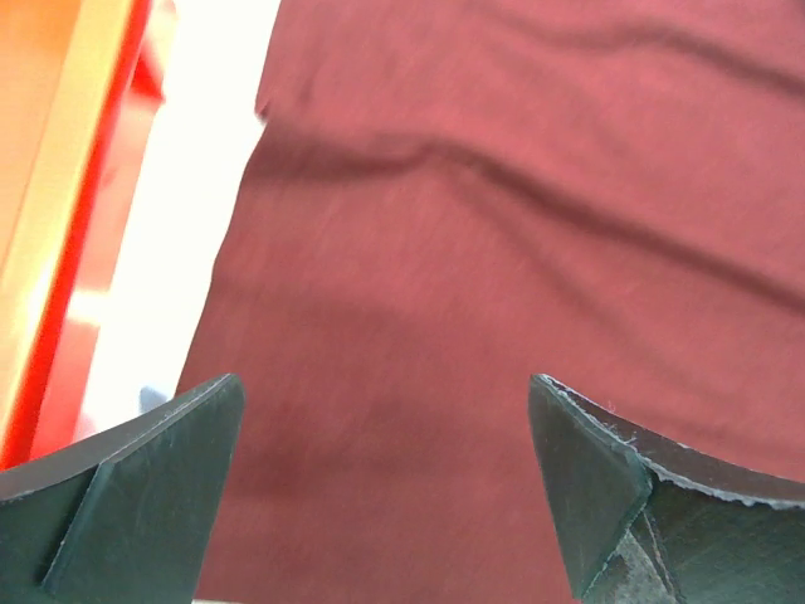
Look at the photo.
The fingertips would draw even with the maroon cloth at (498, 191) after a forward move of 121 mm.
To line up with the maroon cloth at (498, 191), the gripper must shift right.
